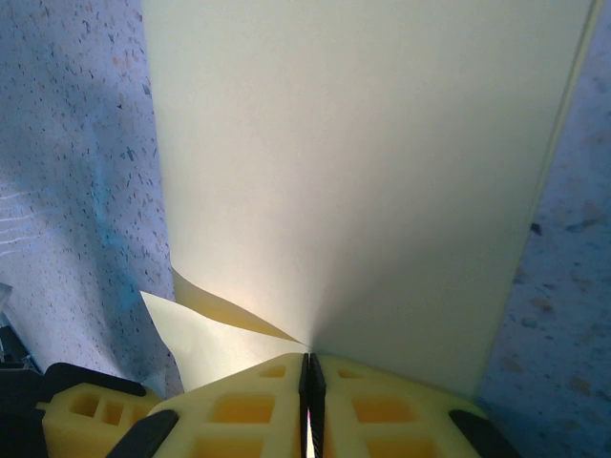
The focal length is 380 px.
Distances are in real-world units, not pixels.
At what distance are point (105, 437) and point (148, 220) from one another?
8.4cm

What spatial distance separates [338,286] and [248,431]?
3.5 centimetres

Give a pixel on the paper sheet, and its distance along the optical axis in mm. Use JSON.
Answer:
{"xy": [363, 172], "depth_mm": 70}

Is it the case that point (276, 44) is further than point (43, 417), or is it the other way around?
point (43, 417)

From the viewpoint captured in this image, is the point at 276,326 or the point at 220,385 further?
the point at 276,326

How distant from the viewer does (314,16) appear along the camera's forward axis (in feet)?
0.224

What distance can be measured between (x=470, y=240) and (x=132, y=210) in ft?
0.400

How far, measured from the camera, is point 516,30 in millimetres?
50

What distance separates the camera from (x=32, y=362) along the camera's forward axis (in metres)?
0.389

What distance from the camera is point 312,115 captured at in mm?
75

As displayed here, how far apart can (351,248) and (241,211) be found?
1.36 inches

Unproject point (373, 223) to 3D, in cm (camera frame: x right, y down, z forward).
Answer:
(1.3, -0.2, 7.2)

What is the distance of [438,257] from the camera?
65mm

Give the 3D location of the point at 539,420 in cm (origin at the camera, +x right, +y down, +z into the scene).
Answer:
(3.8, 3.1, 6.1)

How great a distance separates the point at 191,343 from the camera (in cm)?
13.5

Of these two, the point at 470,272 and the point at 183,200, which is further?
the point at 183,200

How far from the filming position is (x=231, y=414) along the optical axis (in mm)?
69

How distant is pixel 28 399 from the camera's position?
136 millimetres
